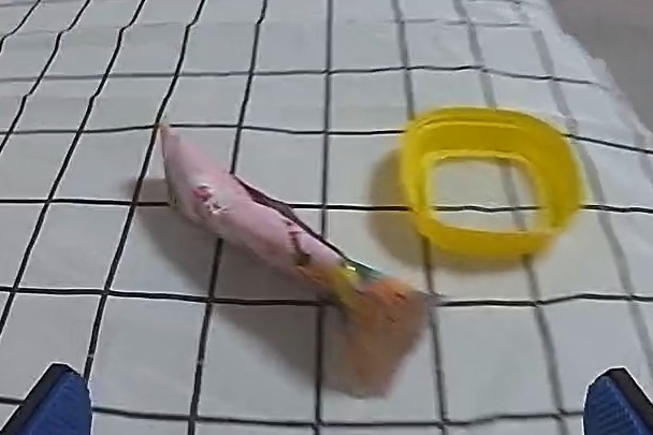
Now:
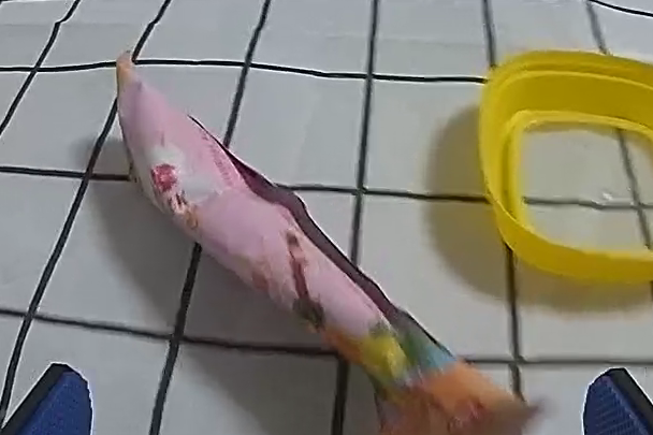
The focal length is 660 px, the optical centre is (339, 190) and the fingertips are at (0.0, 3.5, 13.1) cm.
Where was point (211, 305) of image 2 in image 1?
[232, 277]
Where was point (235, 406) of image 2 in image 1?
[255, 338]
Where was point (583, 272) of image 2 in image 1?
[475, 249]
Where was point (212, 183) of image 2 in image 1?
[233, 195]
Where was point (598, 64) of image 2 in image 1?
[487, 116]
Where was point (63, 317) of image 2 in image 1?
[130, 291]
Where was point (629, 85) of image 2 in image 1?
[509, 128]
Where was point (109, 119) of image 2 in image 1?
[144, 165]
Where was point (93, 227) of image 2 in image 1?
[143, 235]
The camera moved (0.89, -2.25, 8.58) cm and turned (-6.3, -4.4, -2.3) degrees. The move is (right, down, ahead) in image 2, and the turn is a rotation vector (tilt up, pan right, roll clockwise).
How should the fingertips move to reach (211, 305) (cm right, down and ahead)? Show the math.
Match in image 1: (232, 277)
Lens distortion: small
With the camera's turn undone = (232, 277) rotated by (6.3, 4.4, 2.3) degrees = (282, 200)
Parallax in y = 200 - 305 = -105 px
Pixels from centre = 200 - 190 = 10 px
Depth = (focal length · move down - pixels from centre · move ahead) / parallax = (660 · (-2.25) - 10 · 8.58) / (-105) = (-1485 - 85.8) / (-105) = -1570.8 / (-105) = 15.0 cm
Right of the camera = (x - centre x) · depth / focal length = (211 - 339) · 15.0 / 660 = -2.9 cm
Down from the camera = (y - centre y) · depth / focal length = (305 - 190) · 15.0 / 660 = 2.6 cm
Offset = (right, down, depth) - fingertips = (-2.9, 2.6, 15.0) - (0.0, 3.5, 13.1) = (-2.9, -0.9, 1.9) cm
Would closing now pinch that exact spot? no
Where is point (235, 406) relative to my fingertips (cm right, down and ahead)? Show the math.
Match in image 1: (255, 338)
Lens distortion: small
With the camera's turn undone = (255, 338) rotated by (6.3, 4.4, 2.3) degrees = (303, 260)
Parallax in y = 260 - 406 = -146 px
Pixels from centre = 260 - 190 = 70 px
Depth = (focal length · move down - pixels from centre · move ahead) / parallax = (660 · (-2.25) - 70 · 8.58) / (-146) = (-1485 - 600.6) / (-146) = -2085.6 / (-146) = 14.3 cm
Right of the camera ≈ -2.3 cm
Down from the camera ≈ 4.9 cm
Offset = (right, down, depth) - fingertips = (-2.3, 4.9, 14.3) - (0.0, 3.5, 13.1) = (-2.3, 1.4, 1.2) cm
Would closing now pinch that exact spot? maybe
